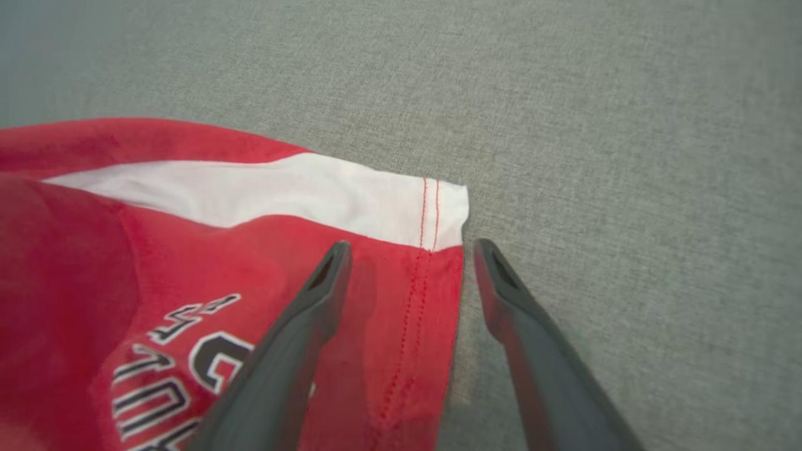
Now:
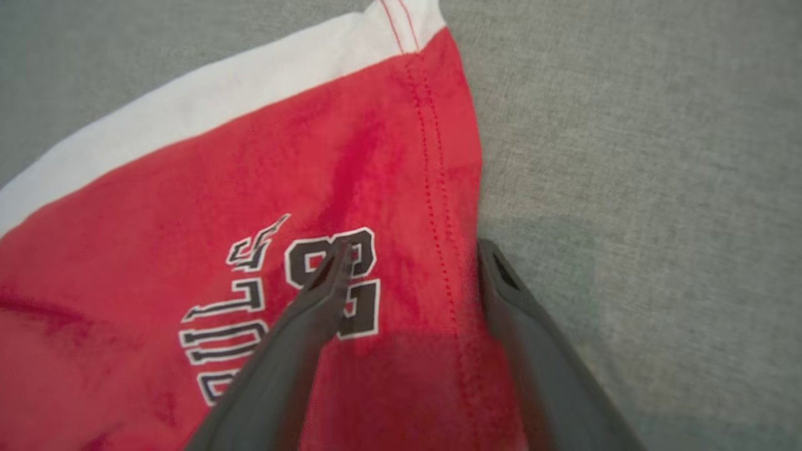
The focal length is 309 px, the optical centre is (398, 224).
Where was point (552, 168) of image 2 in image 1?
[534, 41]
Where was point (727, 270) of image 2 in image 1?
[655, 83]
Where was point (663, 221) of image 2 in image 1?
[609, 61]
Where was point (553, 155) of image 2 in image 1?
[534, 34]
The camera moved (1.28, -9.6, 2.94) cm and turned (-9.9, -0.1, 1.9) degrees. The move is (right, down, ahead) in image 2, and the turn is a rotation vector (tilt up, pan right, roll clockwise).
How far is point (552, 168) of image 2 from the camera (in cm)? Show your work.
In image 1: (534, 41)
Lens distortion: small
Corrected for the turn = (534, 41) rotated by (9.9, 0.1, -1.9) degrees = (545, -46)
Shift in y = -46 - 168 = -214 px
Pixels from centre = -46 - 224 = -270 px
Depth = (focal length × move down - pixels from centre × move ahead) / shift = (309 × (-9.6) - (-270) × 2.94) / (-214) = (-2966.4 - (-793.8)) / (-214) = -2172.6 / (-214) = 10.2 cm
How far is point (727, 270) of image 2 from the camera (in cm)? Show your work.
In image 1: (655, 83)
Lens distortion: too large to triangulate
Estimated depth ≈ 8.2 cm
